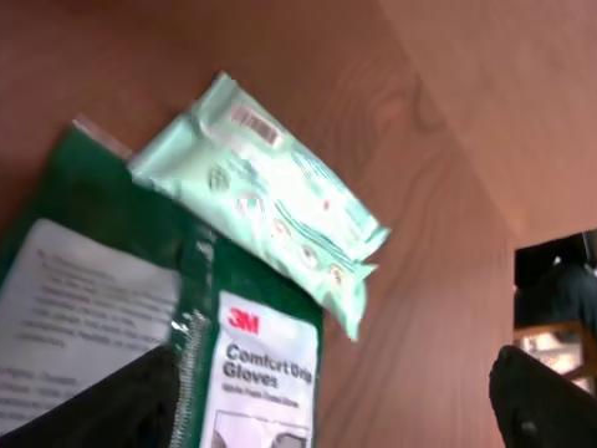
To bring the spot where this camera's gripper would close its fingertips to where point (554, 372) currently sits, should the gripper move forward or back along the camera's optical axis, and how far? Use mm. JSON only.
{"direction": "back", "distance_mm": 22}

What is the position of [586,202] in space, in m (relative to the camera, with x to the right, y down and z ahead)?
(0.395, -0.030, 0.518)

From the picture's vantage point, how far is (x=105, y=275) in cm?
14.9

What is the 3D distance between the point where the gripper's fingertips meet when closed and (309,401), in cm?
10.9

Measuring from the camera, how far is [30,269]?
135 mm

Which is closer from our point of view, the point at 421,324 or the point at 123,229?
the point at 123,229

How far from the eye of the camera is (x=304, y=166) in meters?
0.22

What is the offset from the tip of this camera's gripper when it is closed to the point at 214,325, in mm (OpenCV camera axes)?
(-42, 8, 77)

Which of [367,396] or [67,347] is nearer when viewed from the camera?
[67,347]

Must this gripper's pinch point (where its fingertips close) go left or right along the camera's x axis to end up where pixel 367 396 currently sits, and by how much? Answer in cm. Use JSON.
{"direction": "right", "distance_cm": 3.2}

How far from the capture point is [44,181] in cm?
14.7

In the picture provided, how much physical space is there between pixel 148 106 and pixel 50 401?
0.12 m

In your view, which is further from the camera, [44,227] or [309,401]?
[309,401]

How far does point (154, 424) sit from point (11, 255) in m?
0.08

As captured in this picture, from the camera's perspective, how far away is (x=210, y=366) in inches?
6.42

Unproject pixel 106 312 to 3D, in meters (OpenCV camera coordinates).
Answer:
(-0.065, 0.030, 0.144)

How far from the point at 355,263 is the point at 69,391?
14.5 centimetres

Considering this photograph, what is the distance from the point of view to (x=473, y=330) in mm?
353

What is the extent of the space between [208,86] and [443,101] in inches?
14.46

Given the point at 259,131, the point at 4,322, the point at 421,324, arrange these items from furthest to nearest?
the point at 421,324 → the point at 259,131 → the point at 4,322

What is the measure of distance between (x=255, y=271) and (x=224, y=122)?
76 millimetres

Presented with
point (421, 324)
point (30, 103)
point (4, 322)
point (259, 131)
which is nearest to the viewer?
point (4, 322)

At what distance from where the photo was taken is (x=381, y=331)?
256 mm

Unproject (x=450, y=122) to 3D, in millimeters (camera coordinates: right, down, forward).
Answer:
(195, -129, 499)

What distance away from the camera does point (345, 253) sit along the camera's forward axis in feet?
0.74

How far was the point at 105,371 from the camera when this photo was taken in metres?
0.14

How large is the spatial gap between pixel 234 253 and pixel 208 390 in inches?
2.39
